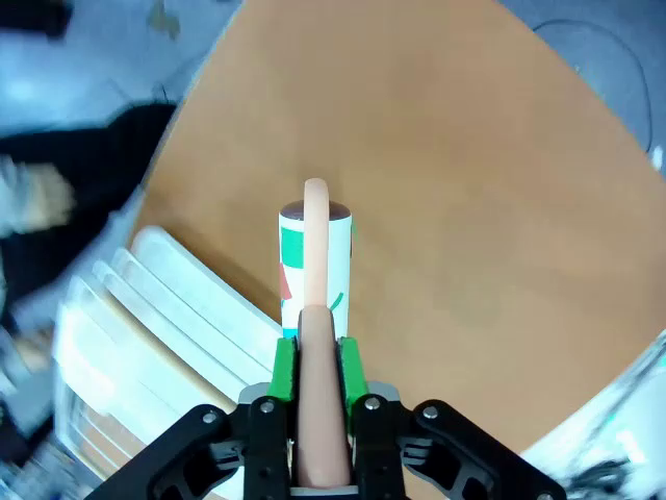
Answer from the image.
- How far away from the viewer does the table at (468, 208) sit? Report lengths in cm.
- ~34.9 centimetres
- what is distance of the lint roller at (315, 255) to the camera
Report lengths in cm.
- ~17.1 centimetres
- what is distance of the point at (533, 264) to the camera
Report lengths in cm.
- ~35.2 centimetres
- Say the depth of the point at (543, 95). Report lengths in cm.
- ~29.0 centimetres
